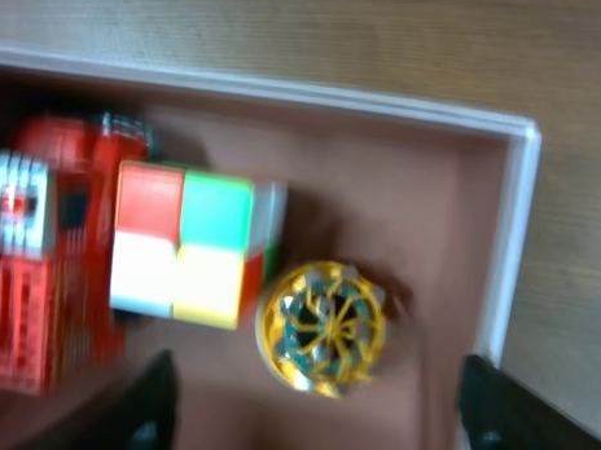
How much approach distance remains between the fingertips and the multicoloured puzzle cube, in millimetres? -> 55 mm
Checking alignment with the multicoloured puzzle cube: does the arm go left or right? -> left
